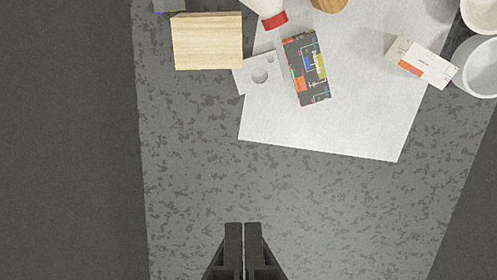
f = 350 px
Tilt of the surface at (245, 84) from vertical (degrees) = 90
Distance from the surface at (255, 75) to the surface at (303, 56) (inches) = 2.7
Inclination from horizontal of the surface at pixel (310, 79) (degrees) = 0
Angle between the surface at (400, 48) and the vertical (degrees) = 0
